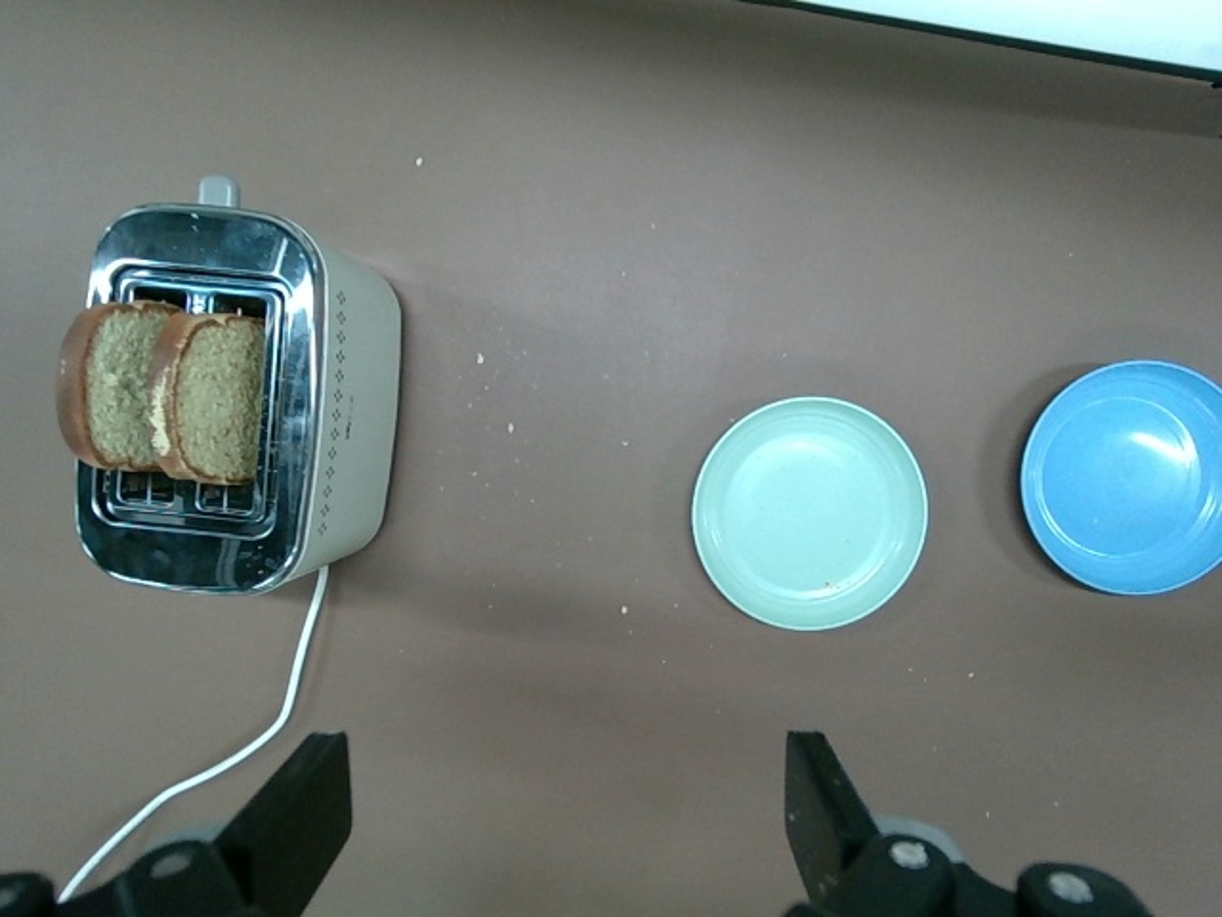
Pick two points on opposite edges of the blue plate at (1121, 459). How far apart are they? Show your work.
Physical span ≈ 19.4 cm
Edge pixels: (1121, 363), (1121, 593)
Span in pixels = 593 - 363 = 230 px
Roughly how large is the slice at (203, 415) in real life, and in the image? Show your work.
Physical span ≈ 10.1 cm
Edge pixels: (201, 481), (208, 315)
Span in pixels = √((208 - 201)² + (481 - 315)²) = 166 px
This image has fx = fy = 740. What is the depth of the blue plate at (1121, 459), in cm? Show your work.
Depth = focal length · physical span / span in pixels = 740 · 19.4 / 230 = 62.4 cm
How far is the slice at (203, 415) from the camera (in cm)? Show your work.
Depth = focal length · physical span / span in pixels = 740 · 10.1 / 166 = 45.0 cm
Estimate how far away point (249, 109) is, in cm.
64.0
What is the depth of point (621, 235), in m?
0.639
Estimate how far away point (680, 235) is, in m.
0.638
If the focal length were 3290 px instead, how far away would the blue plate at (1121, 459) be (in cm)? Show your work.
Depth = focal length · physical span / span in pixels = 3290 · 19.4 / 230 = 277.5 cm
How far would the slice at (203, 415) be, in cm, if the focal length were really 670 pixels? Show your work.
Depth = focal length · physical span / span in pixels = 670 · 10.1 / 166 = 40.8 cm
